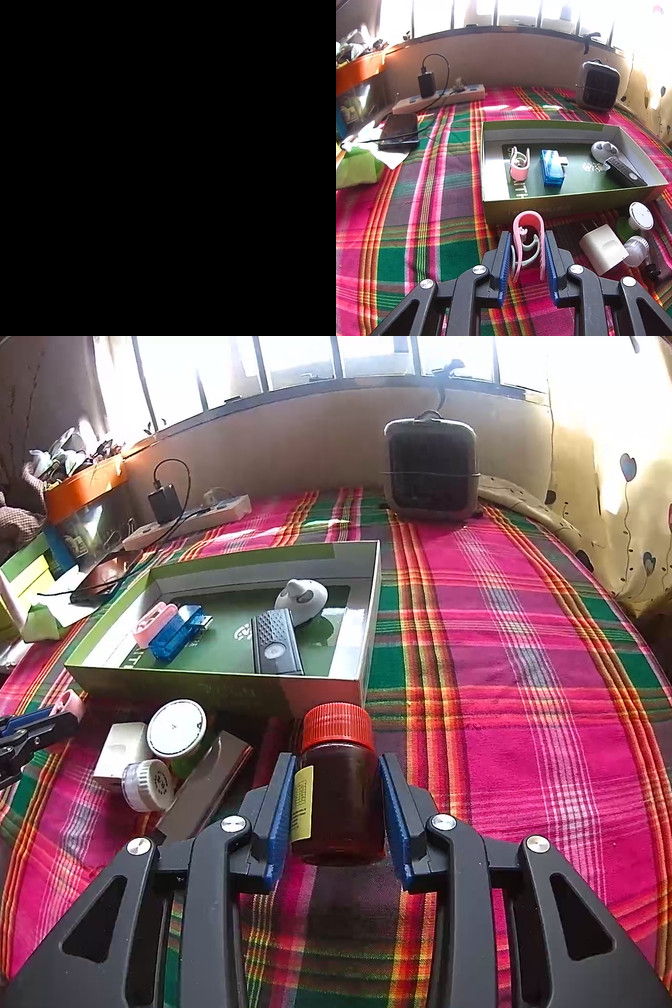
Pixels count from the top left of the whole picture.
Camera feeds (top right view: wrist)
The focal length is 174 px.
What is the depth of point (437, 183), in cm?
19.4
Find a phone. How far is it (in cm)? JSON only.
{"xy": [399, 131], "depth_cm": 23.8}
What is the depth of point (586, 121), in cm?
35.4
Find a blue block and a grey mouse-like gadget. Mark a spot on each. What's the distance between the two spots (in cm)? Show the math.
Blue block: at (552, 172), depth ≈ 19.6 cm
Grey mouse-like gadget: at (605, 150), depth ≈ 23.7 cm
Difference across the image ≈ 9.7 cm
Depth difference = 23.7 − 19.6 = 4.1 cm
Straight-line distance = √(difference across the image² + depth difference²) = √(9.7² + 4.1²) = 10.5 cm
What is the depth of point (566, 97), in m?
0.448
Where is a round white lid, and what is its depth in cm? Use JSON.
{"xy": [641, 216], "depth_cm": 14.7}
